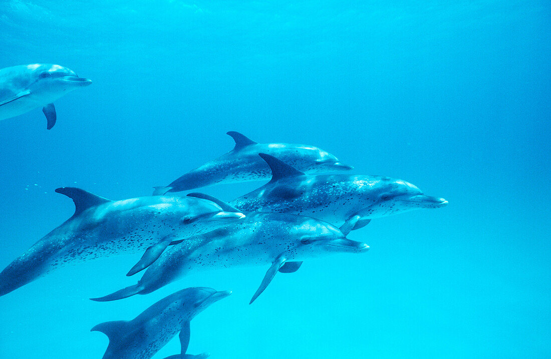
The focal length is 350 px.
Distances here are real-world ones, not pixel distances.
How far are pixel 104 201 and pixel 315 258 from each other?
8.31 feet

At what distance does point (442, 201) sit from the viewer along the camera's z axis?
14.1ft

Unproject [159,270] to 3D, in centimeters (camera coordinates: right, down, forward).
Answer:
(-127, 100, 381)

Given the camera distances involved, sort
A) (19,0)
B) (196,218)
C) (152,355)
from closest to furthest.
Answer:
(196,218) < (152,355) < (19,0)

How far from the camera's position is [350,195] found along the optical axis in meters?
4.42

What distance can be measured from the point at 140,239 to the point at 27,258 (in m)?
1.07

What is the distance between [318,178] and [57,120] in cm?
8173

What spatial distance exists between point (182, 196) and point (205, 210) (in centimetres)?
50

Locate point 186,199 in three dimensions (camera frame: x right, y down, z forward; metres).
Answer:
(-1.01, 0.23, 3.96)

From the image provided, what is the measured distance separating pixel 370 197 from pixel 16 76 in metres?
6.13

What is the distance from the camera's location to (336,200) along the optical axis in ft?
14.5

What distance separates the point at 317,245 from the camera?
12.6 feet

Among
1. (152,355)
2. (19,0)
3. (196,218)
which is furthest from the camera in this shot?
(19,0)

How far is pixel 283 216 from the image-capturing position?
13.5ft

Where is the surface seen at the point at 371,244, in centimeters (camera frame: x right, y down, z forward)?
(853, 579, 3103)

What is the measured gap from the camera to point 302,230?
388 cm

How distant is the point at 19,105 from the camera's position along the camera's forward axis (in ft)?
19.7

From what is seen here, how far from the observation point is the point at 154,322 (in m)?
4.72

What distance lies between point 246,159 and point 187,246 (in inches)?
72.2

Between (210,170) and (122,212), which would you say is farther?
(210,170)

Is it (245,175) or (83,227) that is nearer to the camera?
(83,227)

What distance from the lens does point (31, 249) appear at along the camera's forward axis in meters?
3.56
